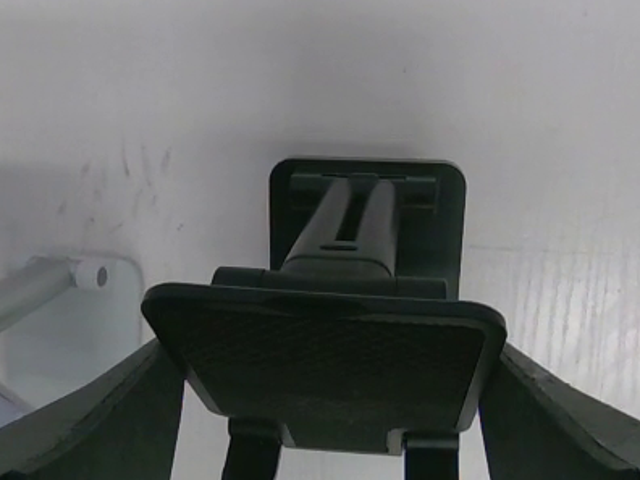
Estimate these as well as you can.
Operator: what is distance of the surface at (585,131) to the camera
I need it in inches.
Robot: 10.4 in or so.
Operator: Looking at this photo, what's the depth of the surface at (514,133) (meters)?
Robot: Approximately 0.271 m.
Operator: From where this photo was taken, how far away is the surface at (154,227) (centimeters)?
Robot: About 30.1 cm from the camera.
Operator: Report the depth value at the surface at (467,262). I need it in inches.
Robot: 10.8 in from the camera.
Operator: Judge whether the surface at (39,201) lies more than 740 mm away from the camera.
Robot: No.
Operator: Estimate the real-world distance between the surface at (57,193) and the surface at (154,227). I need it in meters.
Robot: The distance is about 0.052 m.
